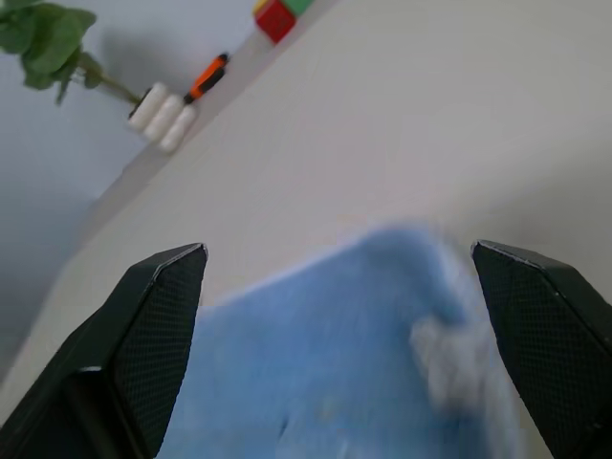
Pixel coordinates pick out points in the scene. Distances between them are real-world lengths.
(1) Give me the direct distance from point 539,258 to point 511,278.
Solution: 0.7 cm.
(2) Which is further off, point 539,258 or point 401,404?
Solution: Point 401,404.
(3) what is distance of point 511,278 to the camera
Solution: 8.2 cm.
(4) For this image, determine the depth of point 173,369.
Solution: 7.4 cm.
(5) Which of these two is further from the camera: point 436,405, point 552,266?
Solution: Point 436,405.
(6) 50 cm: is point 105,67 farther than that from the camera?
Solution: Yes.
